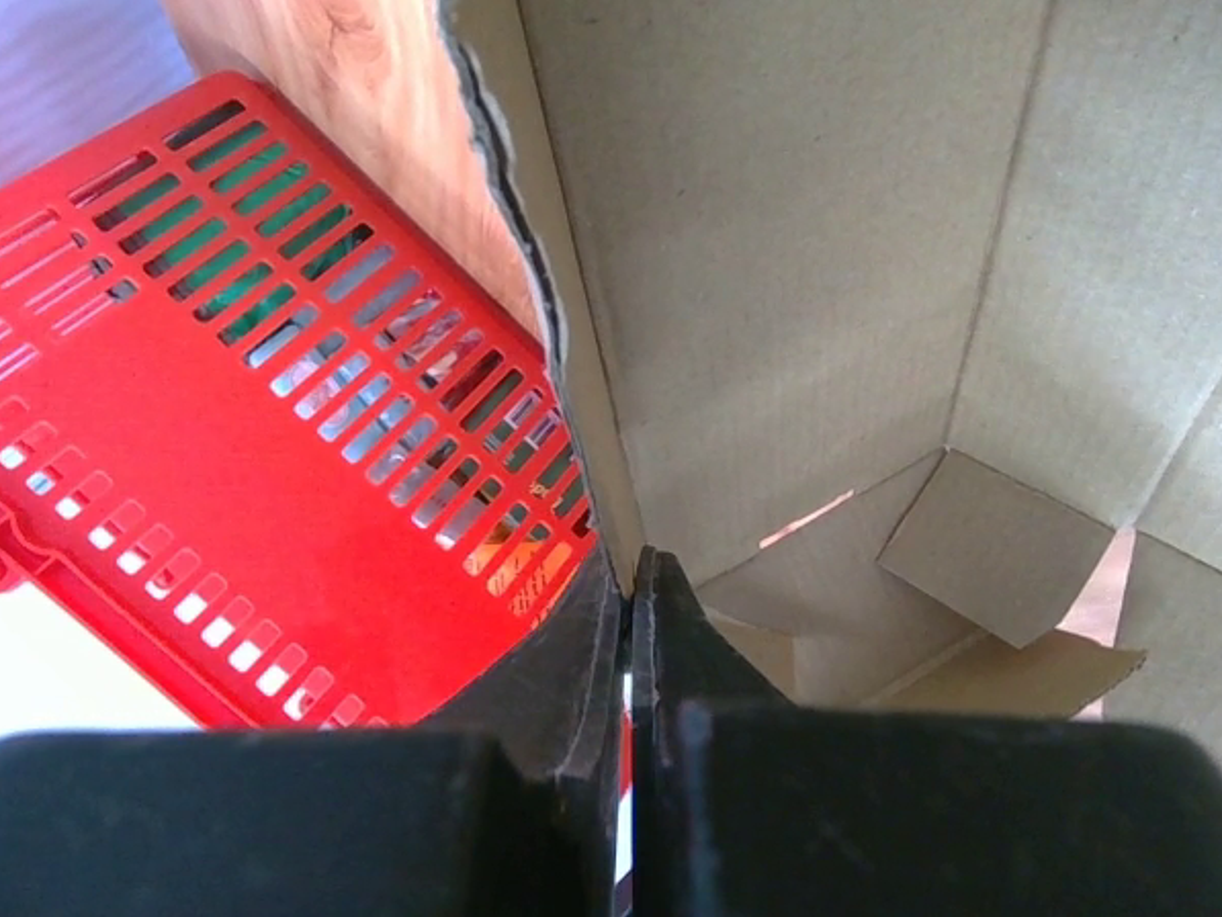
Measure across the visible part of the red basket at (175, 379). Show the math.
Real span ≈ 23.3 cm
Edge pixels: (40, 584), (396, 209)
Span in the image = √((396 - 40)² + (584 - 209)²) = 517 px
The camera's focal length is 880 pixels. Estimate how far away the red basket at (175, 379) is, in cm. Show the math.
Depth = focal length · real span / span in the image = 880 · 23.3 / 517 = 39.7 cm
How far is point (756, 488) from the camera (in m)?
0.184
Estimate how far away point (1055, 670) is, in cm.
19.8
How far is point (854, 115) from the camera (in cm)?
13.7
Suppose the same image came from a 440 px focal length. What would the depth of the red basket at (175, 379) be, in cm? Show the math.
Depth = focal length · real span / span in the image = 440 · 23.3 / 517 = 19.8 cm
